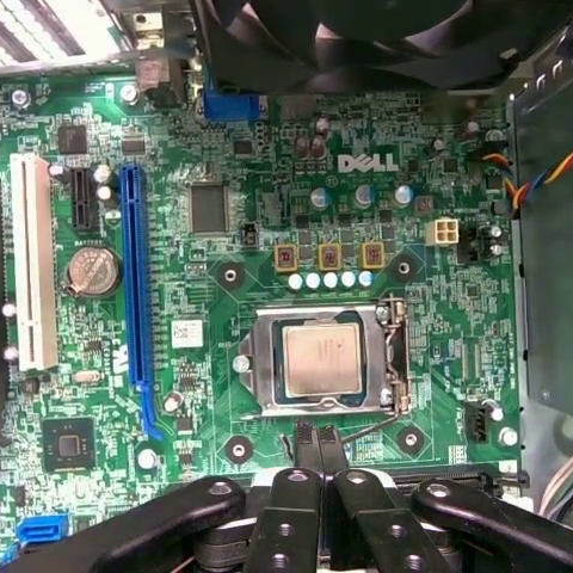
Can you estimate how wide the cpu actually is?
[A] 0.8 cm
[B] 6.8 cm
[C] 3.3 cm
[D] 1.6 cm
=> [C]
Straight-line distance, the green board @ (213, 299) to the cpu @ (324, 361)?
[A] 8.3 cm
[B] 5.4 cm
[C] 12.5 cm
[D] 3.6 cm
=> [B]
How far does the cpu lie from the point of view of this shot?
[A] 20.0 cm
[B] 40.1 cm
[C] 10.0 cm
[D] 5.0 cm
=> [A]
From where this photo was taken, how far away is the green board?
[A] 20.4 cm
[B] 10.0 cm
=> [A]
